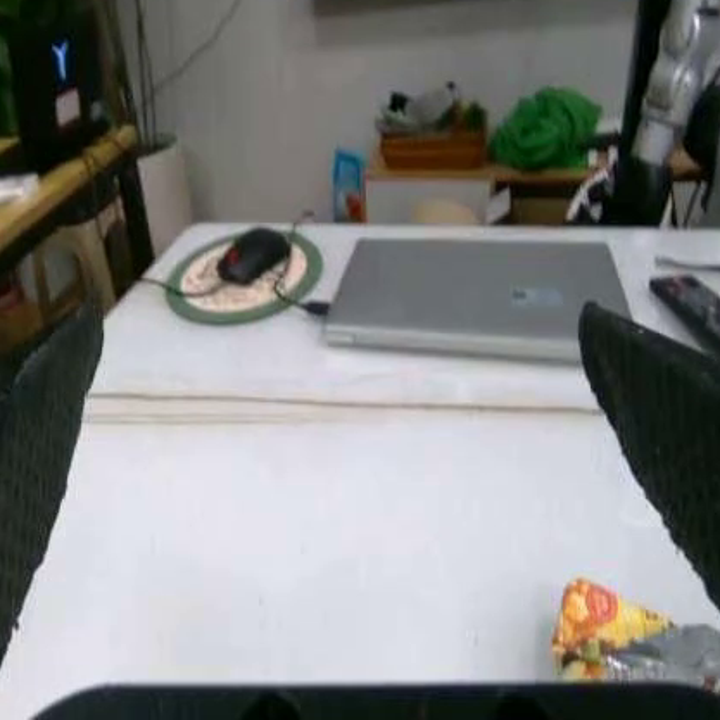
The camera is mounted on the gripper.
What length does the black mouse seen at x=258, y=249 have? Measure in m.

0.104 metres

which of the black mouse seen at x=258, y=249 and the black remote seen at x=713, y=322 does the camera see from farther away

The black mouse

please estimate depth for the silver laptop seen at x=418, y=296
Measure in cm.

64.2 centimetres

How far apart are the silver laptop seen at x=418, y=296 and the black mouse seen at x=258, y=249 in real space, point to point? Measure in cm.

24.3 centimetres

